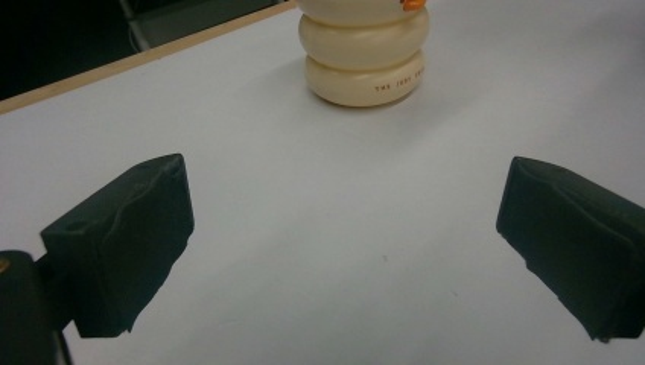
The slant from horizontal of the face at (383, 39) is 74°.
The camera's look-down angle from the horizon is 46°.
